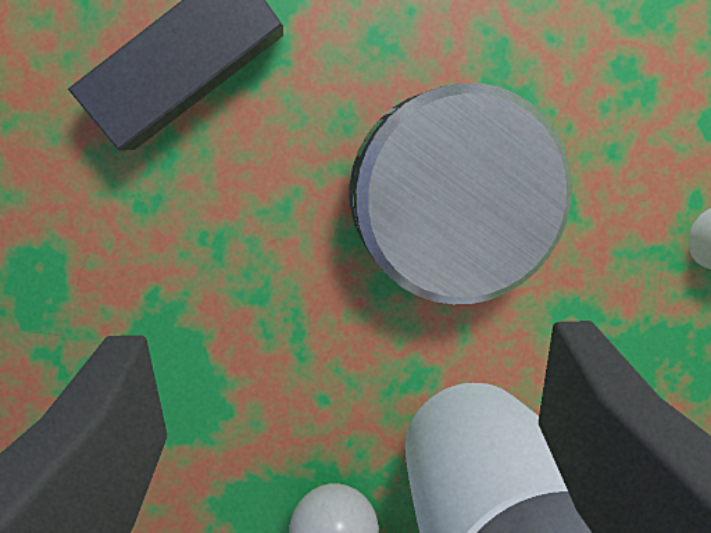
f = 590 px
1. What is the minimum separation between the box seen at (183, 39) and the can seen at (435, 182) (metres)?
0.050
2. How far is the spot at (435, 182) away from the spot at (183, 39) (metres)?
0.104
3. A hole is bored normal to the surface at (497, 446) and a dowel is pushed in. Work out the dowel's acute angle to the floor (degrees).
3
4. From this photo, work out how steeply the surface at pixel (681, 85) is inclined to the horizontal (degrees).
0
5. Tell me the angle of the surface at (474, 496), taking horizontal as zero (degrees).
89
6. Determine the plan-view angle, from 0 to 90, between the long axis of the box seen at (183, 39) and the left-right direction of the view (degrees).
36
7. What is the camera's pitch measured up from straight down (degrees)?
14
